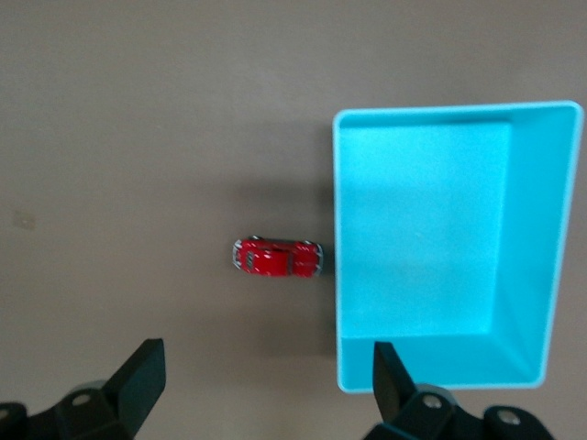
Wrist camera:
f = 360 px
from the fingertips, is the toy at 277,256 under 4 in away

no

